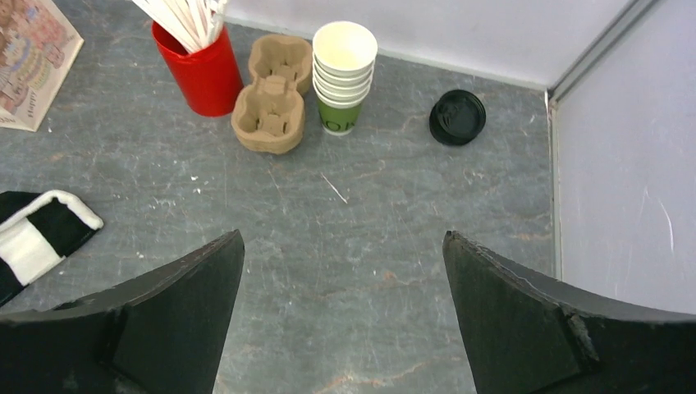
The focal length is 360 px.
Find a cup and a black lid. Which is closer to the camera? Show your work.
Cup: at (203, 70), depth ≈ 52.9 cm
Black lid: at (457, 114), depth ≈ 62.8 cm
Compare the depths: 52.9 < 62.8
Closer: cup
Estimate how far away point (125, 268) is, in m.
0.522
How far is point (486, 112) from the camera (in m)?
0.679
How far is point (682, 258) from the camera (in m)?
0.397
